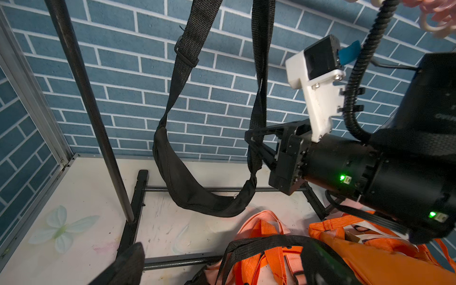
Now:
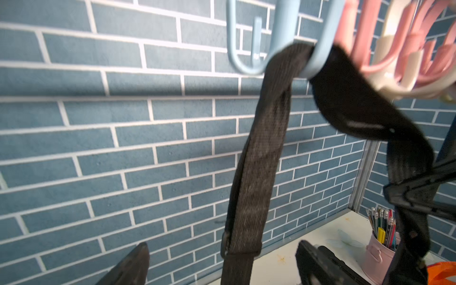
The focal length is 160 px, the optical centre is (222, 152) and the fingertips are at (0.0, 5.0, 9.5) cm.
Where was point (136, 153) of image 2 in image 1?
[178, 28]
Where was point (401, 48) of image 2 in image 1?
out of view
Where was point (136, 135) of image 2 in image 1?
[182, 9]
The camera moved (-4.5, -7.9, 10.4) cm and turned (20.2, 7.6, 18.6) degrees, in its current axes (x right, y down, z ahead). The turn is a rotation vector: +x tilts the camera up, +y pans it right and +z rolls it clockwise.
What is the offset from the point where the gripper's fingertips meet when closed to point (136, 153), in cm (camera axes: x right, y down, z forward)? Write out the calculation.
Match in image 1: (178, 28)
Lens distortion: small, but non-square pixels can throw off triangulation
Depth ≈ 30.3 cm
Right of the camera = (x − centre x) × depth / focal length = (136 − 222) × 30.3 / 160 = -16.3 cm
Down from the camera = (y − centre y) × depth / focal length = (153 − 152) × 30.3 / 160 = 0.2 cm
Offset = (right, down, depth) − fingertips = (-16.3, 0.2, 30.3) − (0.0, 5.0, 9.5) = (-16.3, -4.8, 20.8) cm
Between the fingers? no
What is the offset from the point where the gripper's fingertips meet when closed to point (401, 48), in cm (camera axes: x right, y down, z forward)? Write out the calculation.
Match in image 1: out of view, so can't triangulate
Depth ≈ 11.3 cm
Right of the camera ≈ 12.6 cm
Down from the camera ≈ -6.9 cm
Offset = (right, down, depth) − fingertips = (12.6, -6.9, 11.3) − (0.0, 5.0, 9.5) = (12.6, -11.9, 1.8) cm
Between the fingers? no
